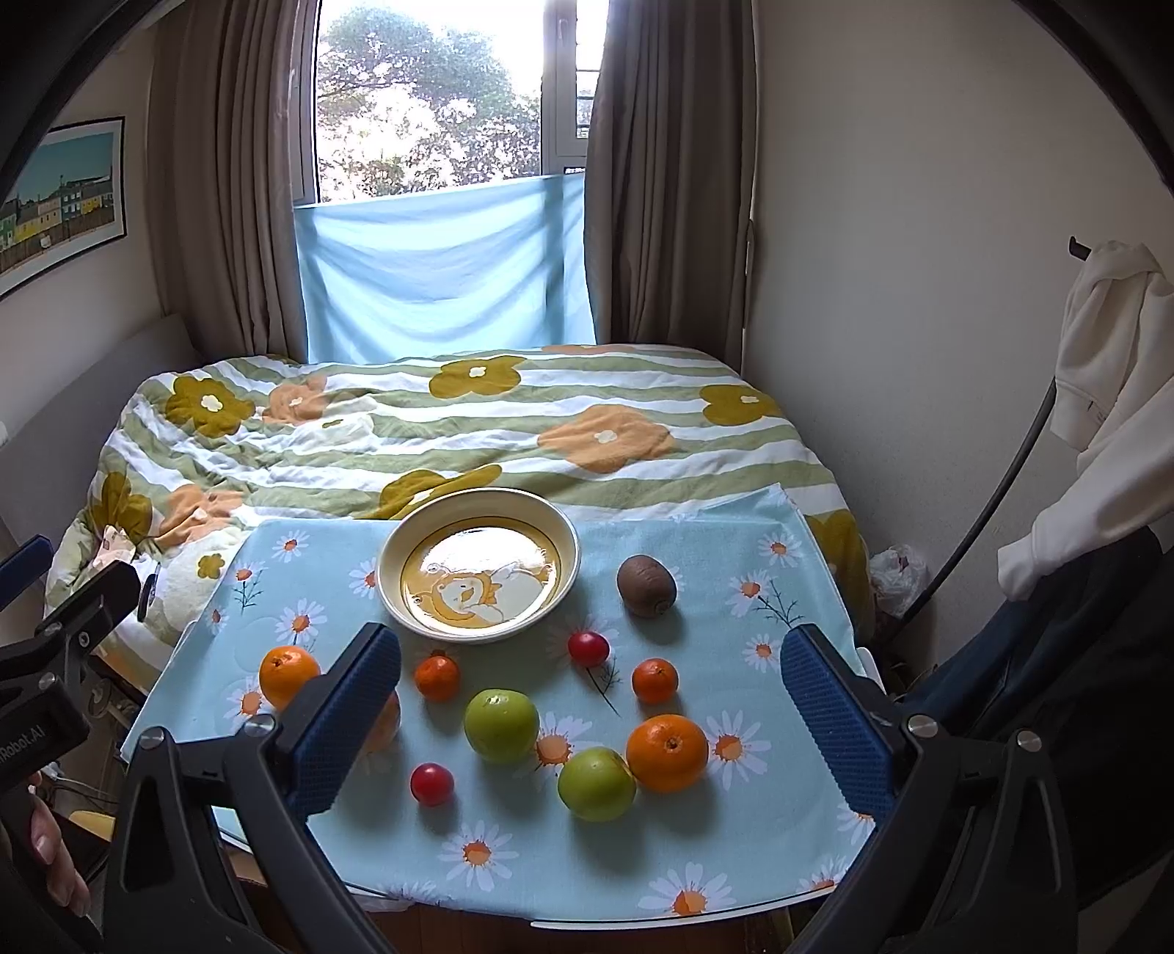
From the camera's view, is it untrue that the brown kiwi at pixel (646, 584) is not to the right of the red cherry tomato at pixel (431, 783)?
Yes.
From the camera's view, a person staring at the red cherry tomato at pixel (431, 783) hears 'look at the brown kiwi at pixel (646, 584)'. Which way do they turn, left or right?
Right.
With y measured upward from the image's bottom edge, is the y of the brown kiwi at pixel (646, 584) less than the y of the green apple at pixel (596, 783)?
No.
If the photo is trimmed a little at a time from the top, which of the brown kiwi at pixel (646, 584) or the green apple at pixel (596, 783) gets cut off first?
The brown kiwi.
